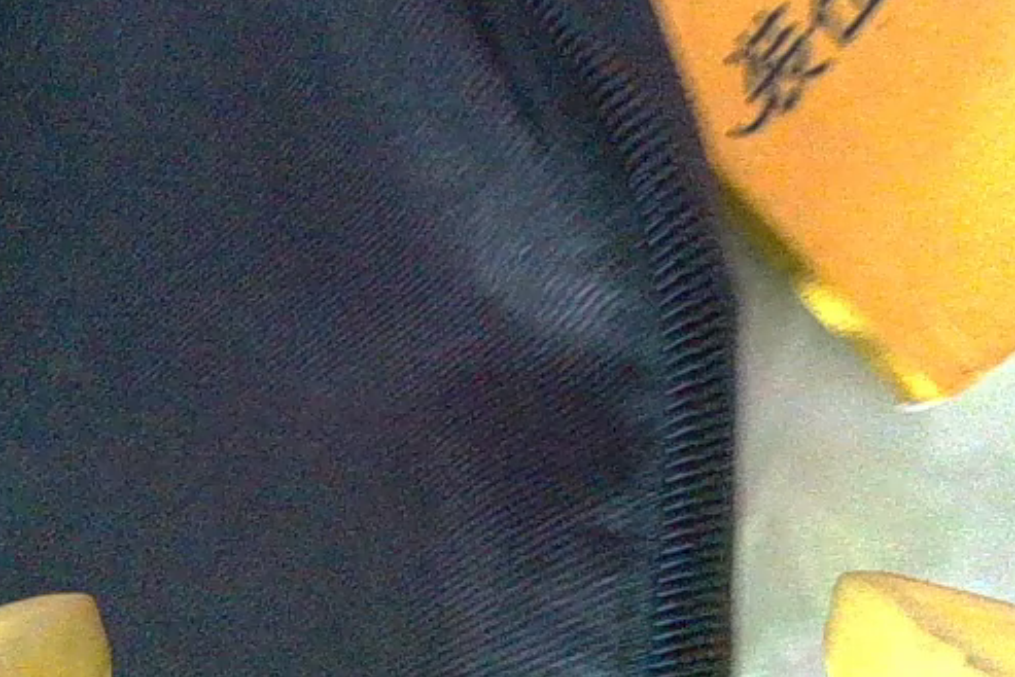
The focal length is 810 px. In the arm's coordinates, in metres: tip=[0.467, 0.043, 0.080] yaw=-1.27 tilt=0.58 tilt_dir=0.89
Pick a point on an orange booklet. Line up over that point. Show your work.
Orange booklet: pixel (896, 81)
Where the gripper would land: (570, 515)
Offset right in the image ≈ 0.055 m
Offset up in the image ≈ 0.071 m
Image right, in the arm's axes = (cos(yaw), sin(yaw)) = (cos(-1.27), sin(-1.27)) = (0.296, -0.955)
Image up, in the arm's axes = (-sin(yaw), cos(yaw)) = (0.955, 0.296)
Move = offset right · image right + offset up · image up = 0.055 · (0.296, -0.955) + 0.071 · (0.955, 0.296) = (0.084, -0.032) m
Goal = tip + move = (0.467, 0.043) + (0.084, -0.032) = (0.551, 0.011) m
Distance to move = √(0.084² + (-0.032)²) = 0.090 m
Lined up before moving (within 0.02 m)? 0.090 ≥ 0.02, so no
